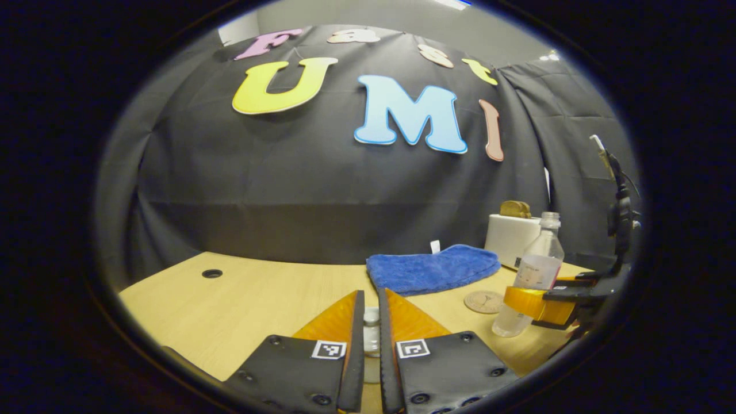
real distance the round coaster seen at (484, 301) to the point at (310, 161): 54.9 cm
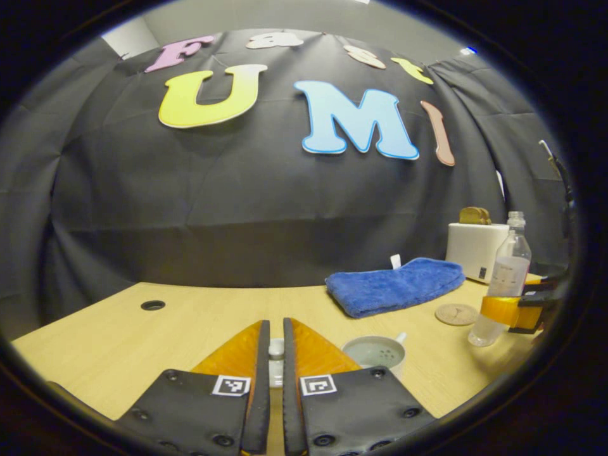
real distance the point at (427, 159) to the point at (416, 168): 7.4 cm
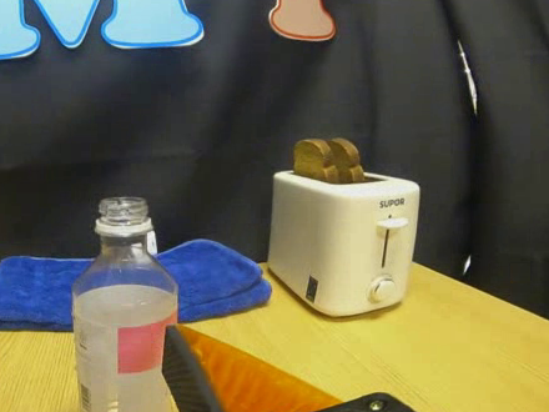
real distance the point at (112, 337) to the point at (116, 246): 5.3 cm
